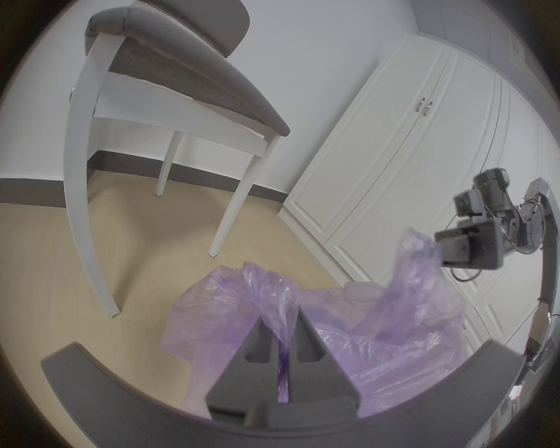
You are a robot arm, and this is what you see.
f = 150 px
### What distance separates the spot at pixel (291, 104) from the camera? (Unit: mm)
760mm

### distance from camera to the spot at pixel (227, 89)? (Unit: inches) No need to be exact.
5in

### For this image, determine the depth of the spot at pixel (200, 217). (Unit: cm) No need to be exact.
59cm

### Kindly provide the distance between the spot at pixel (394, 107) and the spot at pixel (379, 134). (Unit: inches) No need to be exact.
8in

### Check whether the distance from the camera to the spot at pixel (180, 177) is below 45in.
Yep

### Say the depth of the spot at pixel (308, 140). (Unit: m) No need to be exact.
1.04m

